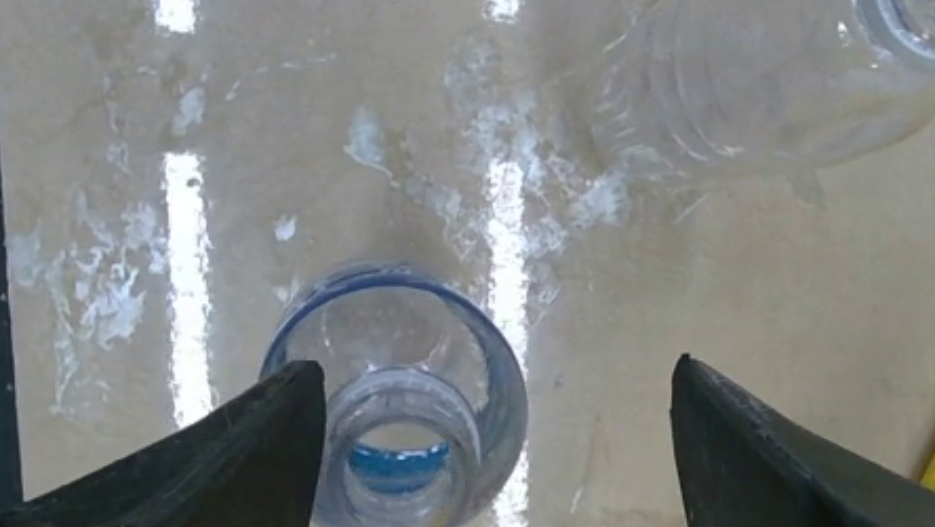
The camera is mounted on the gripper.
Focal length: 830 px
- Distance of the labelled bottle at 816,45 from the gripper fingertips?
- 10.2 cm.
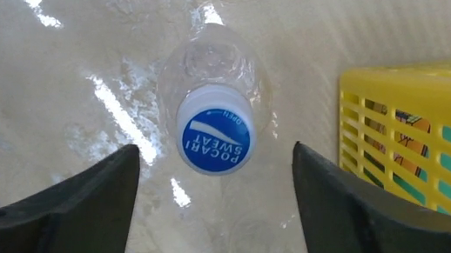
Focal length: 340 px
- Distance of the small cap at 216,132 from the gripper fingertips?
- 2.8 cm.
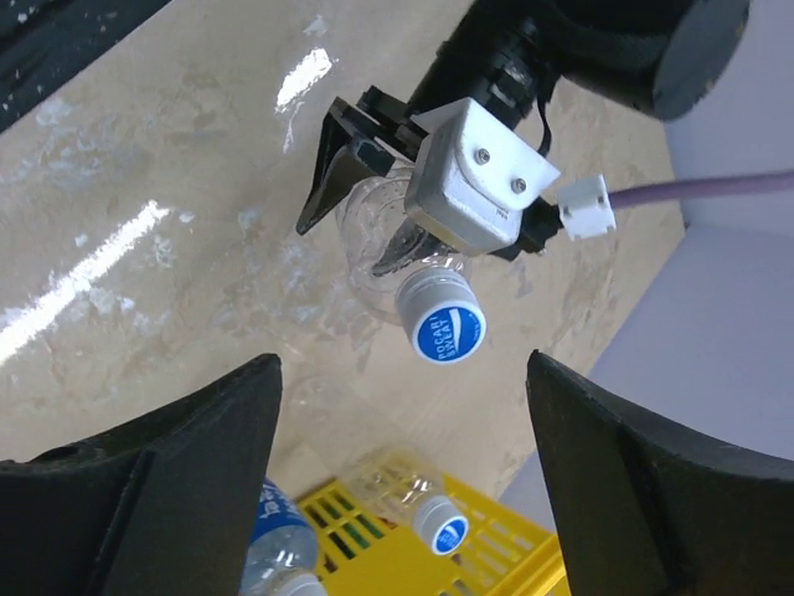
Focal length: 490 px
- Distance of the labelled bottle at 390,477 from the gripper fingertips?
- 23.9 cm.
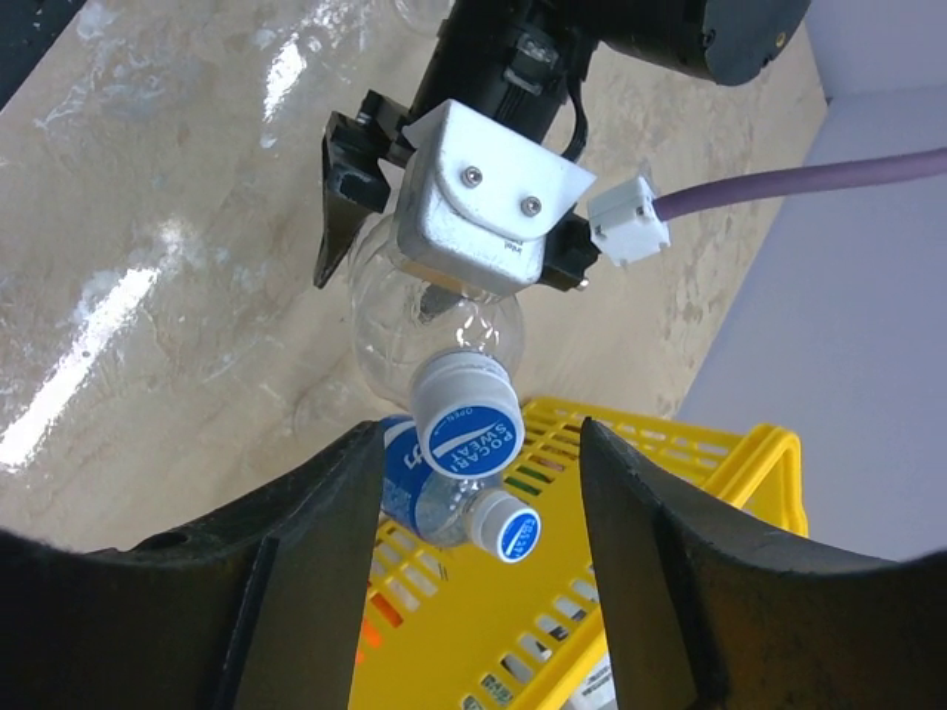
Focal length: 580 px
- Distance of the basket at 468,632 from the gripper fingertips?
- 25.7 cm.
